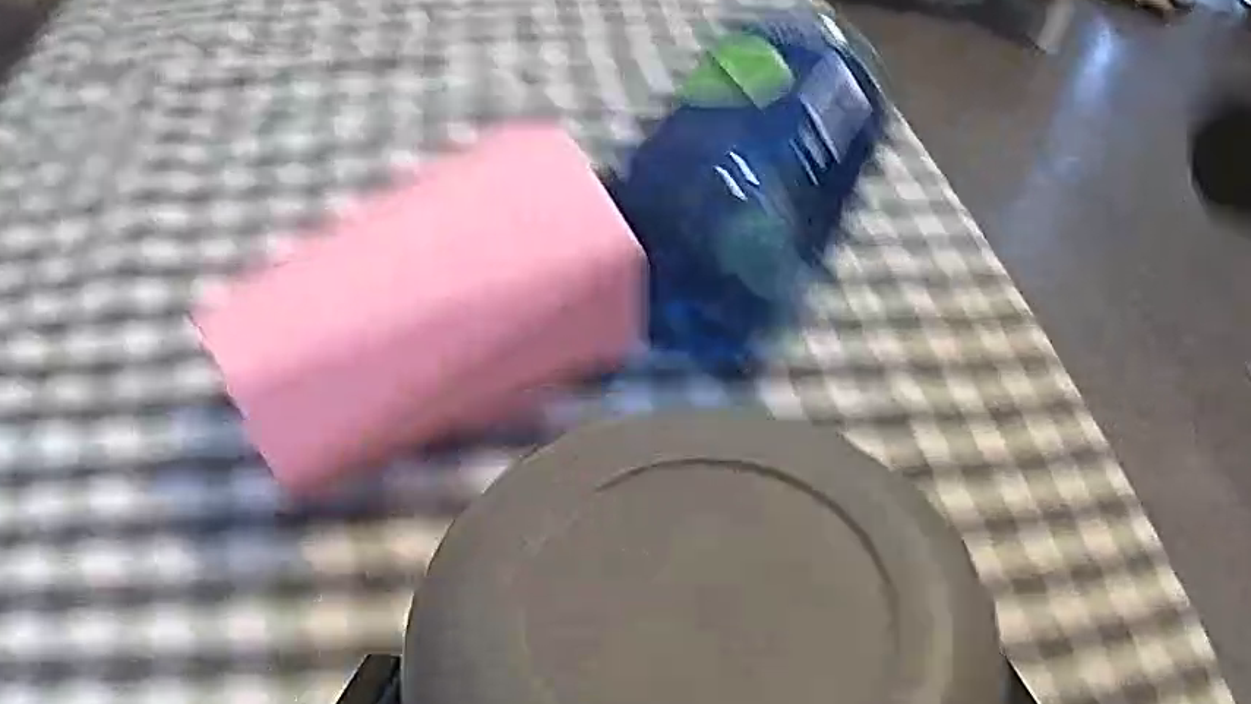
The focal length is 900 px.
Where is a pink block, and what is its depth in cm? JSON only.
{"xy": [479, 286], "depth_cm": 19.0}
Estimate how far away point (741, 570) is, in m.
0.096
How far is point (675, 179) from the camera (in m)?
0.210
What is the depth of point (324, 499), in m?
0.210
